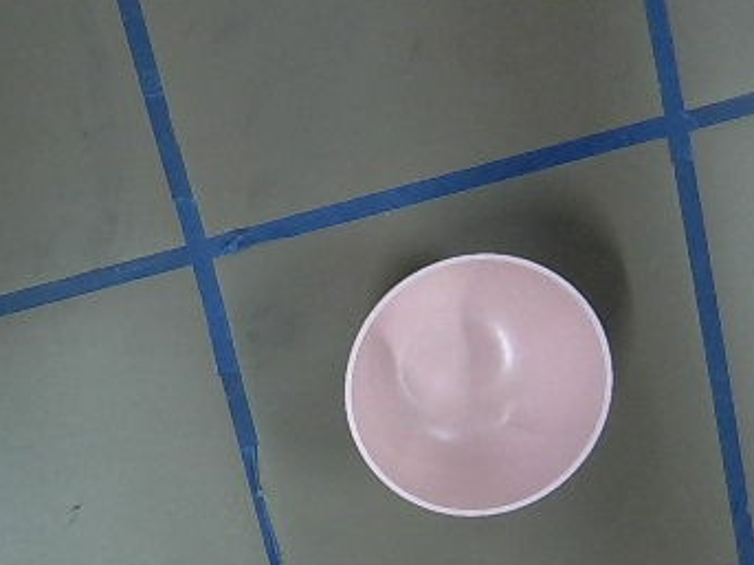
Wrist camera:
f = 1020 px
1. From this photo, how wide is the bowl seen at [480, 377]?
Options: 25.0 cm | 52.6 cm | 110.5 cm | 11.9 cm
11.9 cm
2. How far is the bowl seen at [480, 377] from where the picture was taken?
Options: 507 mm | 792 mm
507 mm
